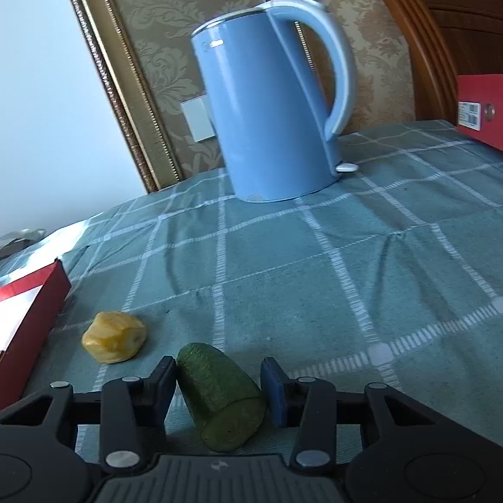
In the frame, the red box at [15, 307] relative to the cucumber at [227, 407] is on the left.
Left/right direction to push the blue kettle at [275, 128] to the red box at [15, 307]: left.
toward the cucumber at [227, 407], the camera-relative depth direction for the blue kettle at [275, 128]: closer
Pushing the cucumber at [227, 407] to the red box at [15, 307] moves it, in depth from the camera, farther
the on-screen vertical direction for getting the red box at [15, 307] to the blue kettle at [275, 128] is up
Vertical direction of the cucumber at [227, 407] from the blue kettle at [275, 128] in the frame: down
